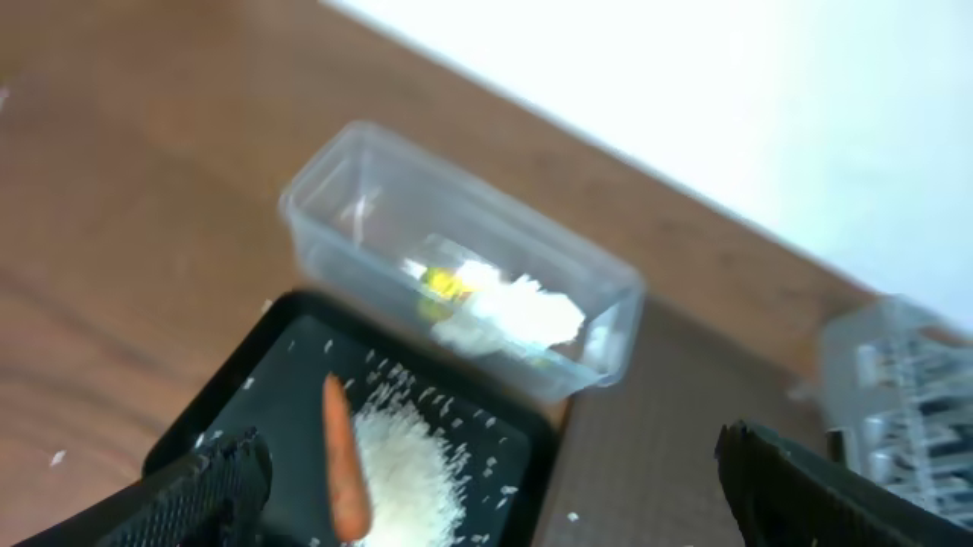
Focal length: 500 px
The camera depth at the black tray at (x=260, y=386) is 16.2in.
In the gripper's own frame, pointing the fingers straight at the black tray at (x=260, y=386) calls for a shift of 7.5in left and 7.6in down.
